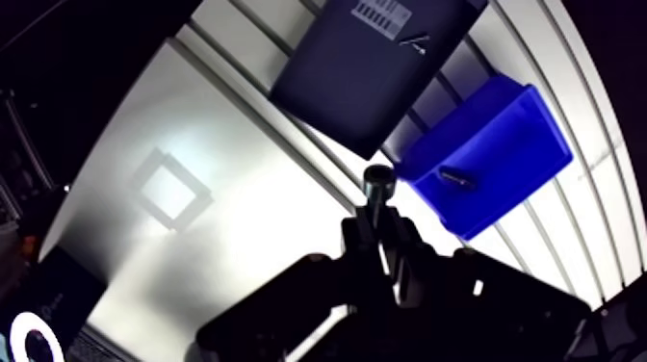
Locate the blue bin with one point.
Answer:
(500, 159)

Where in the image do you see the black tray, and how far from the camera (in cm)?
(351, 81), 36.6 cm

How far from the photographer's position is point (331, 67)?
0.361 meters

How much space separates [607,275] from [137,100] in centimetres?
76.9

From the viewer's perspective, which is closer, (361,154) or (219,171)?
(361,154)

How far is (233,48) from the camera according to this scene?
1.192ft

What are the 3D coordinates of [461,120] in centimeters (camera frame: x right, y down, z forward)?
(15.3, -6.5, 34.7)

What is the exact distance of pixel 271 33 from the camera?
1.174ft

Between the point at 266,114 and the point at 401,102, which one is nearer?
the point at 401,102

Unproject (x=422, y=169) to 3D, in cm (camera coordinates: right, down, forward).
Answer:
(10.9, -1.4, 34.6)

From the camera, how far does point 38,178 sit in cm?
152.3

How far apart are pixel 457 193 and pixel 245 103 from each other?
267 mm

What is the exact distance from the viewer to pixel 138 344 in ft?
2.044

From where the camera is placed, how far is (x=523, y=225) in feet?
1.450

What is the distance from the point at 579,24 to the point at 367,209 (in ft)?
4.820

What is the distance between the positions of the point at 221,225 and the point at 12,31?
1.763m

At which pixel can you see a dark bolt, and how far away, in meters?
(377, 180), 0.159 meters

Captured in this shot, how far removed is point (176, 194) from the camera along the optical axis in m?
0.442

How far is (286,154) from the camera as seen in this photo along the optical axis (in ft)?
1.333
